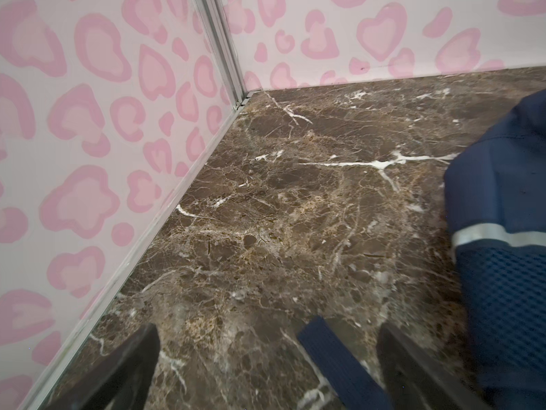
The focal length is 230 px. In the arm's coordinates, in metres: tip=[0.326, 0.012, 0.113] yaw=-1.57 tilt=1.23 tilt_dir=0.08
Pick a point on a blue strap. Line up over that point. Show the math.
Blue strap: pixel (361, 395)
Where the gripper would land: (299, 376)
Error right in the picture ≈ 0.041 m
Error up in the picture ≈ -0.011 m
Picture right, in the arm's axes = (cos(yaw), sin(yaw)) = (cos(-1.57), sin(-1.57)) = (0.001, -1.000)
Picture up, in the arm's axes = (-sin(yaw), cos(yaw)) = (1.000, 0.001)
Move = error right × picture right + error up × picture up = 0.041 × (0.001, -1.000) + (-0.011) × (1.000, 0.001) = (-0.011, -0.041) m
Target = tip + move = (0.326, 0.012) + (-0.011, -0.041) = (0.315, -0.029) m
Distance to move = √((-0.011)² + (-0.041)²) = 0.042 m
Lined up before moving (within 0.02 m)? 0.042 ≥ 0.02, so no
